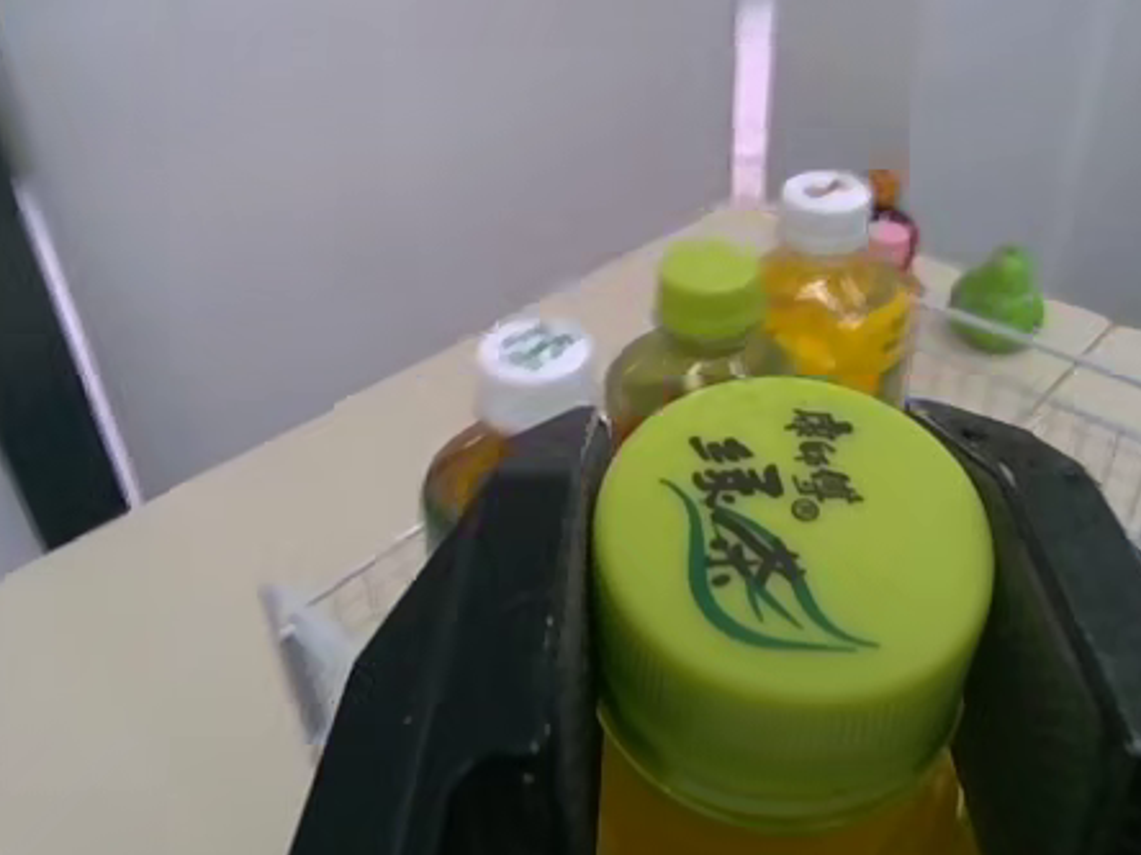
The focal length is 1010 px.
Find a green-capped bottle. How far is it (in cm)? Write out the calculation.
Position in the image: (797, 553)
Edges: (602, 665), (969, 661)
Apparent span = sqrt((969 - 602)^2 + (665 - 661)^2) = 367 px
True span ≈ 2.6 cm
Depth = focal length * true span / apparent span = 1010 * 2.6 / 367 = 7.2 cm
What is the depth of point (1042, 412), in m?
0.671
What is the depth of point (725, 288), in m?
0.272
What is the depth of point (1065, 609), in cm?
6.5
